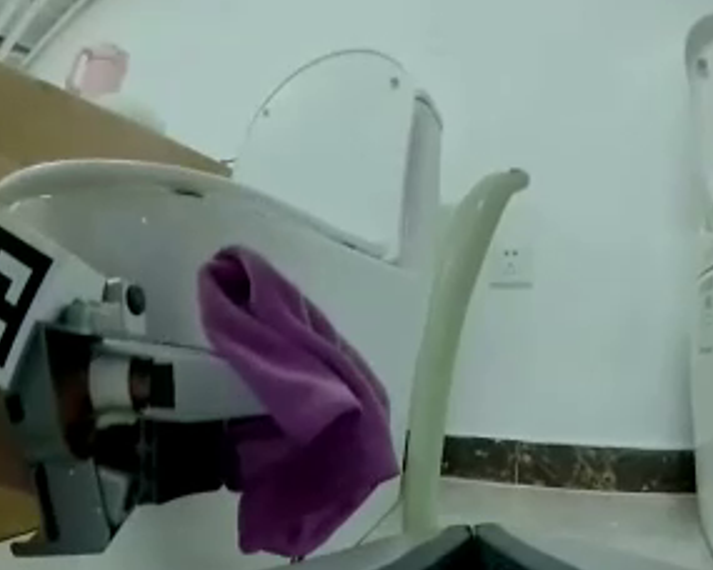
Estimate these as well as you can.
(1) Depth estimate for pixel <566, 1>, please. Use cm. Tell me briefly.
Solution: Looks like 74.8 cm.
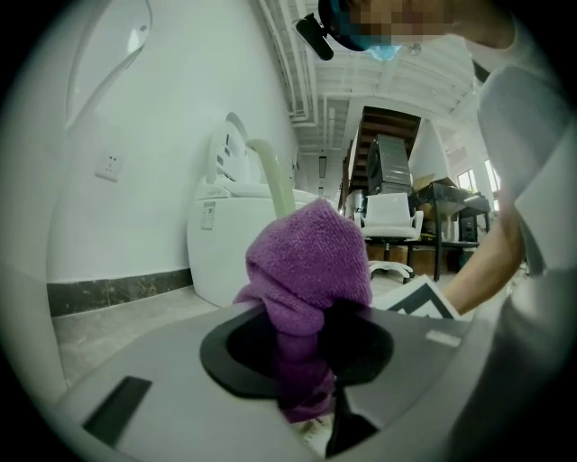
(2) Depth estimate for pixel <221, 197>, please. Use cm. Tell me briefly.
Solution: Looks like 44.8 cm.
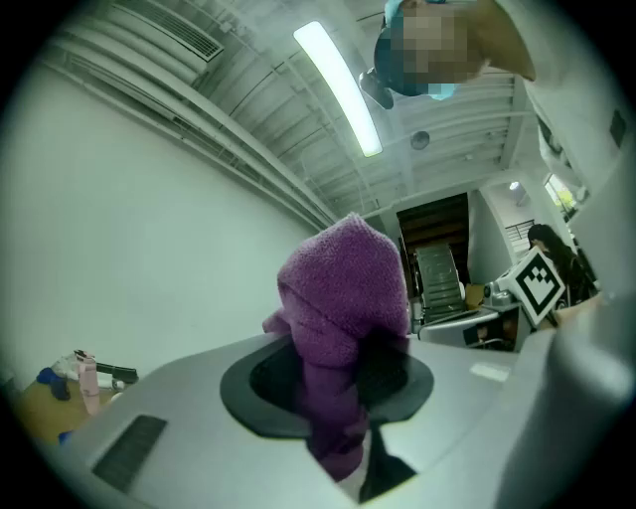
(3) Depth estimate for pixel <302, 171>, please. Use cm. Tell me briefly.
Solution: Looks like 182.4 cm.
